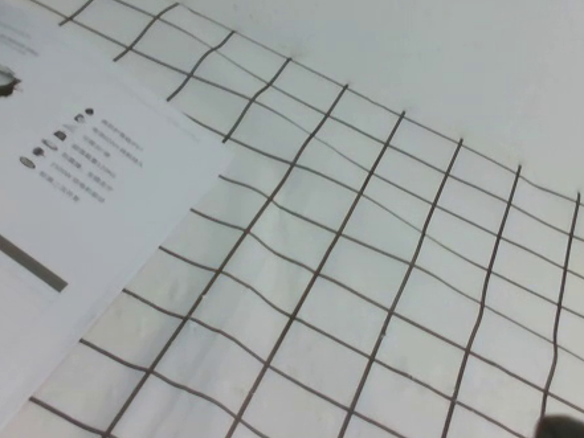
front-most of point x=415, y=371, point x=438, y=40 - point x=415, y=371
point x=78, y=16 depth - 57 cm
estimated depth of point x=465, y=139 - 62 cm
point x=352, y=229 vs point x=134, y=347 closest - point x=134, y=347
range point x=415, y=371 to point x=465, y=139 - 24 cm
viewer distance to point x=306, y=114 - 57 cm
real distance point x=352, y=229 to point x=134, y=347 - 17 cm
